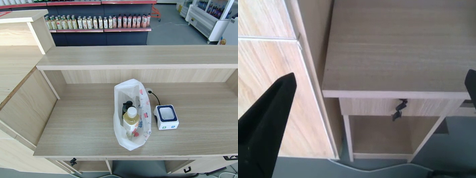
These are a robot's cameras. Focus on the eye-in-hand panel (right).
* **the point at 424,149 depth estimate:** 110 centimetres
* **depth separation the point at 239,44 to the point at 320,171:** 65 centimetres
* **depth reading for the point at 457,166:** 105 centimetres
